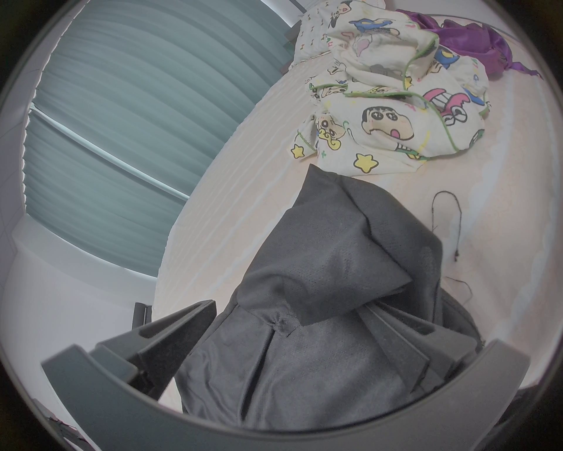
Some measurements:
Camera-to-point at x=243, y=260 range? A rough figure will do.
227 mm

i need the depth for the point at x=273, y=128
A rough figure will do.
378 mm

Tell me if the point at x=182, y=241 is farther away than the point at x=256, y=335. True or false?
true

